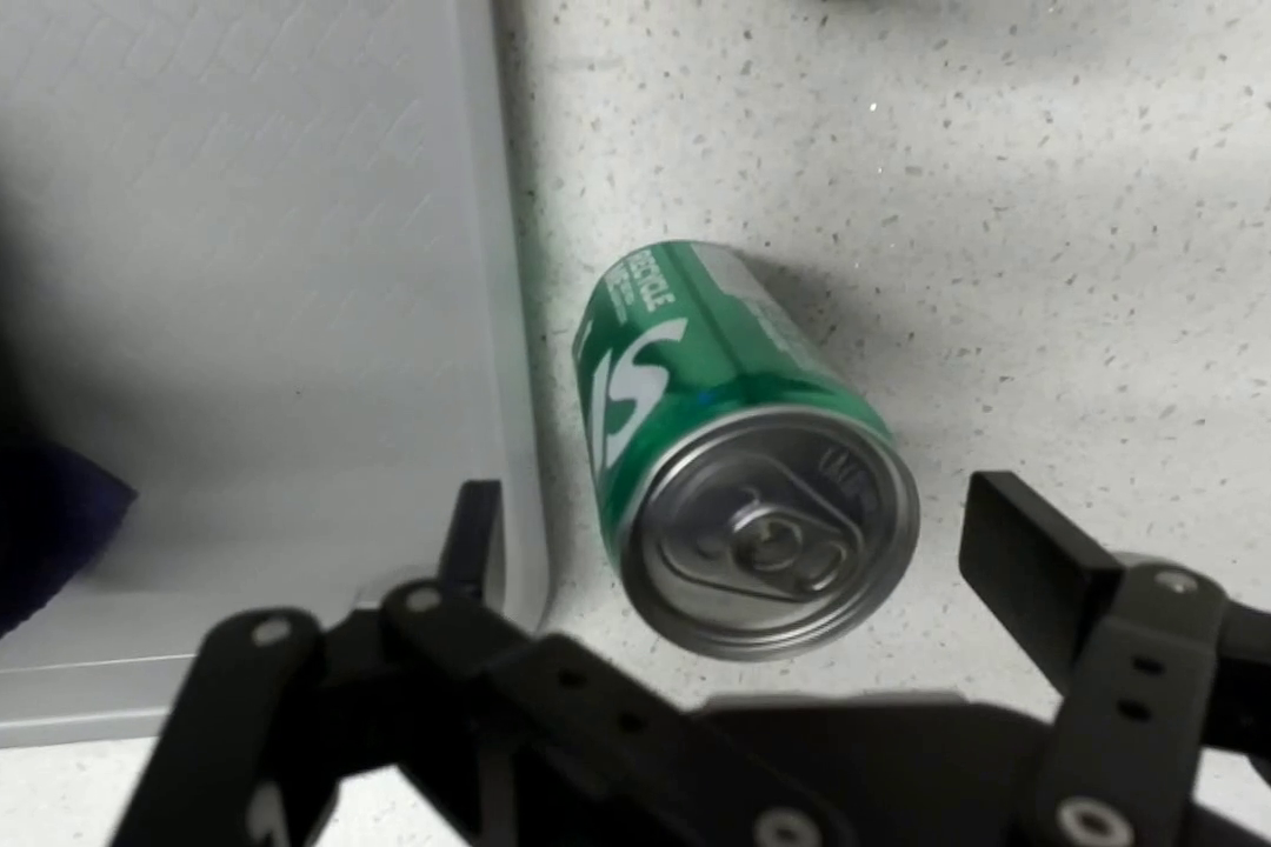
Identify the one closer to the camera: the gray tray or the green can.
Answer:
green can
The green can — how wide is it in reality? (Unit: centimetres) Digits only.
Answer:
4.9
